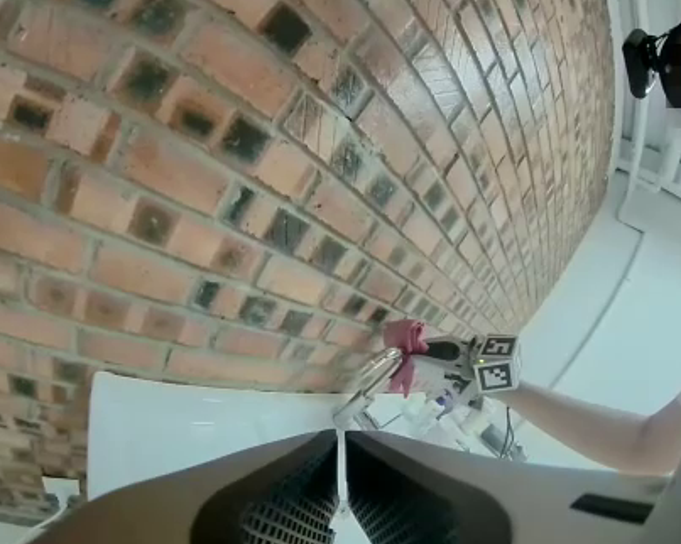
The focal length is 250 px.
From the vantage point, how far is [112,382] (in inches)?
10.40

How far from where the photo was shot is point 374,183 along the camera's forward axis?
1.156ft

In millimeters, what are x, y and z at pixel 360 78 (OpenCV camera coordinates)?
(23, -231, 269)

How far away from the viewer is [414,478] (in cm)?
5.9

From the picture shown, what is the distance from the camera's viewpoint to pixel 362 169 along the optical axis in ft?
1.093

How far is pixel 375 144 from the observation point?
0.324 m

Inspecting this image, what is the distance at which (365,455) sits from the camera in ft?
0.267

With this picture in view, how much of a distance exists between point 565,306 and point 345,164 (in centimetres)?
176.1

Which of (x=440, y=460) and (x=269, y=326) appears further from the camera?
(x=269, y=326)

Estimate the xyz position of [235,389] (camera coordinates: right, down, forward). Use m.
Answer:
(-0.189, 0.208, 0.408)

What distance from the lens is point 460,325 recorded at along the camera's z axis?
2.575 ft

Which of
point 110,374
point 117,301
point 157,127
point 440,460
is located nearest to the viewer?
point 440,460

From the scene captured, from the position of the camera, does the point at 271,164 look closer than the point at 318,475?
No

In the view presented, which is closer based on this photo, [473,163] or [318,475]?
[318,475]

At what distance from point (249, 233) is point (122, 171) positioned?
0.152 meters

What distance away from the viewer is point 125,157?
0.633 feet

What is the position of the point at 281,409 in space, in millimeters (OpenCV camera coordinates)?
(-120, 274, 458)

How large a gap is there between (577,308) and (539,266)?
68.3cm

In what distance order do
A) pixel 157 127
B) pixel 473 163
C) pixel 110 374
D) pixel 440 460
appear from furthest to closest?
pixel 473 163, pixel 110 374, pixel 157 127, pixel 440 460

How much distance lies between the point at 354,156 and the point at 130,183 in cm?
25.4

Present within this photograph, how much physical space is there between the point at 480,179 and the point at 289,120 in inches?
15.67

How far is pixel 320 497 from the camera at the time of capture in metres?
0.080

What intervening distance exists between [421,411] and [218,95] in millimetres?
941
